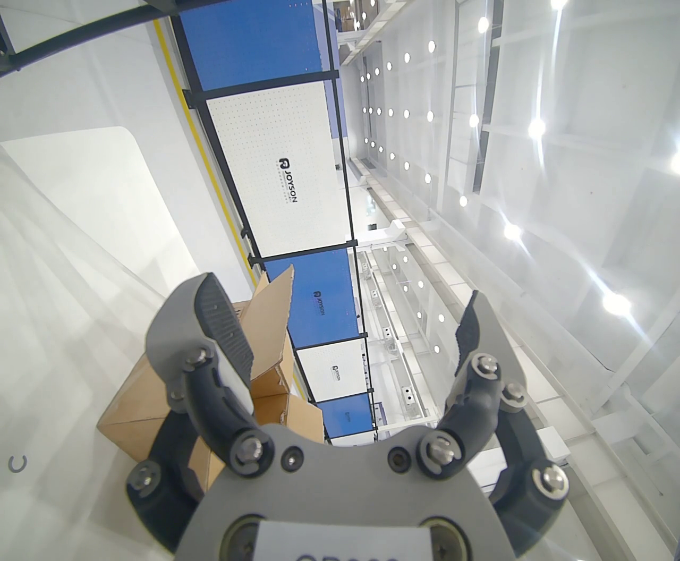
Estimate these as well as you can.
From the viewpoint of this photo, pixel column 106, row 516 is 28 cm away.
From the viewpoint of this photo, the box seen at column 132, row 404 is 31 cm away.
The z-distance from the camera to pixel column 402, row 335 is 785 cm.
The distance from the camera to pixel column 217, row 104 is 196 cm.
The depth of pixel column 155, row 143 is 144 cm.
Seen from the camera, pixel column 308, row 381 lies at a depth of 417 cm.
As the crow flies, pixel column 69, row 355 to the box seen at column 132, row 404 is 10 cm.
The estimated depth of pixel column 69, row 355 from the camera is 29 cm.
